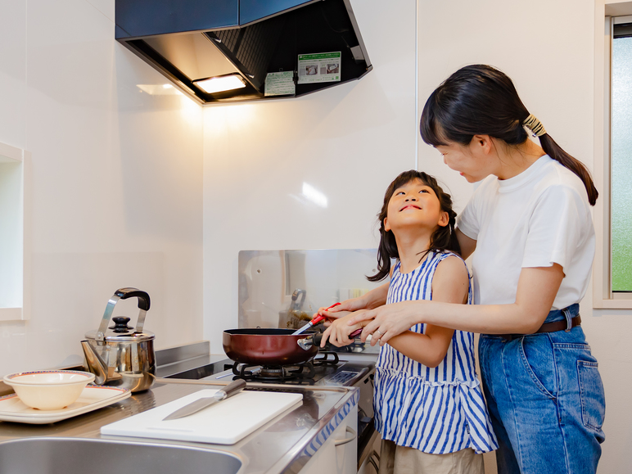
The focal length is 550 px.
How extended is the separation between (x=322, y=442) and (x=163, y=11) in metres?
1.12

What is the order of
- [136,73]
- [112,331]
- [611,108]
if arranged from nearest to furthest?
[112,331]
[136,73]
[611,108]

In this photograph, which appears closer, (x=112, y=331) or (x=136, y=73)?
(x=112, y=331)

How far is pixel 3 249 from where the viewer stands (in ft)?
3.35

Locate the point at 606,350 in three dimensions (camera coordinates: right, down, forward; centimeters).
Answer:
(86, 34, 164)

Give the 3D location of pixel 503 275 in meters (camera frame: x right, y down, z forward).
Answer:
(0.37, 0.08, 1.09)

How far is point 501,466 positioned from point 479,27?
1.30 meters

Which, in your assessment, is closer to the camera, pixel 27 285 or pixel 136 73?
pixel 27 285

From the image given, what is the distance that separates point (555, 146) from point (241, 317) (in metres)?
1.11

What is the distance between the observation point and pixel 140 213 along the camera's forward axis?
4.83 feet

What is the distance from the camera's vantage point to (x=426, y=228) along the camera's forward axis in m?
1.19

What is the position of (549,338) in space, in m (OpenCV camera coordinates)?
(0.45, 0.19, 1.05)

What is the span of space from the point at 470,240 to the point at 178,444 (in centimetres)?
90

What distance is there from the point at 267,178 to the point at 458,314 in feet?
3.36

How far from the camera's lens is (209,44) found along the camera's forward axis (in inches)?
57.1

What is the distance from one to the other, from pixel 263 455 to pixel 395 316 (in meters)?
0.43

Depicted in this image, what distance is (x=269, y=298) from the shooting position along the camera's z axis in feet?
5.88

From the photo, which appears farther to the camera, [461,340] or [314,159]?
[314,159]

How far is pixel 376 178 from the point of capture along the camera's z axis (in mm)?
1767

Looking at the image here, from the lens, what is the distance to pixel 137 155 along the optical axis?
4.80 feet

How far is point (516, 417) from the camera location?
1.05 m

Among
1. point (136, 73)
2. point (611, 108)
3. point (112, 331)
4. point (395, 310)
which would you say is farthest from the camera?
point (611, 108)

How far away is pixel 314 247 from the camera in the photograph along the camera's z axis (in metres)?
1.80
